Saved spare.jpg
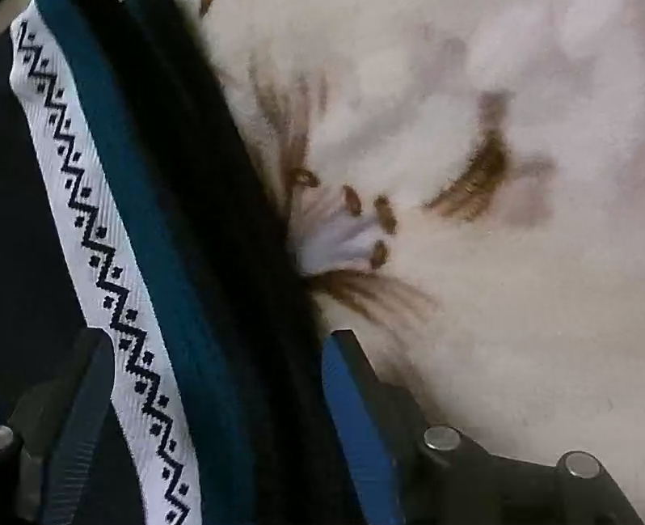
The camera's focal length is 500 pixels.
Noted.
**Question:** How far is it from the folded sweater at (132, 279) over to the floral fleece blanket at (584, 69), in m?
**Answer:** About 0.140m

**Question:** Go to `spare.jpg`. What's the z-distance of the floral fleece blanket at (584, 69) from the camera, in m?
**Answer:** About 0.114m

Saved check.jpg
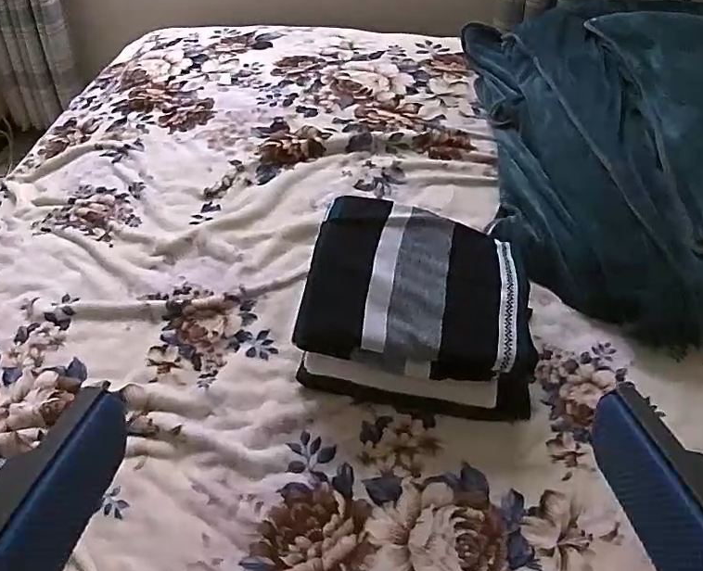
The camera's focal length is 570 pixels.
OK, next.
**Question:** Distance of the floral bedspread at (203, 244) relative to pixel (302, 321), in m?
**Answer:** About 0.257m

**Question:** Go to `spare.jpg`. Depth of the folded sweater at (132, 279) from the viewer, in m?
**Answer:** About 0.133m

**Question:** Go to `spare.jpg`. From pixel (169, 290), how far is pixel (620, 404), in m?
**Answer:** About 0.136m

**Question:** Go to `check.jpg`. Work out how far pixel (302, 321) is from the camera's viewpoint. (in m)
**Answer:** About 0.563m

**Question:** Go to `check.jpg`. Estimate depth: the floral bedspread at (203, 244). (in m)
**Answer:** About 0.750m

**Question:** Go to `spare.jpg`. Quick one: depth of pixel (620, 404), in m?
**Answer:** About 0.123m

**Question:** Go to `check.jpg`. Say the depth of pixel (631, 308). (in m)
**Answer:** About 0.647m

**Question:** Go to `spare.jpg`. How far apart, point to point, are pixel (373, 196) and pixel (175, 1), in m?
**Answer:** About 0.109m

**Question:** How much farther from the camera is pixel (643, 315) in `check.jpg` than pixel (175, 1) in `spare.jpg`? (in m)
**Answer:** 0.469m

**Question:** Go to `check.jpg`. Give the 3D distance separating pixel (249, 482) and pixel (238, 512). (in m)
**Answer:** About 0.035m

